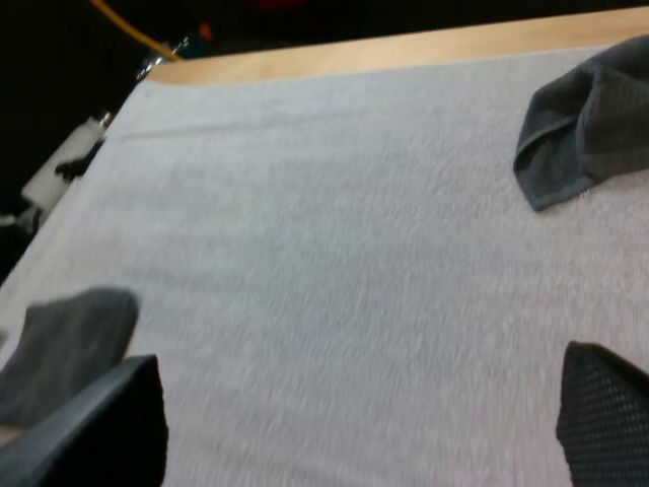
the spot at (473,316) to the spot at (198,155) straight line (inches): 16.2
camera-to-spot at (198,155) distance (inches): 28.9
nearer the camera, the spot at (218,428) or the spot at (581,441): spot at (581,441)
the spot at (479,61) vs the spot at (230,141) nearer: spot at (479,61)
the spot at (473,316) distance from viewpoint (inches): 18.3
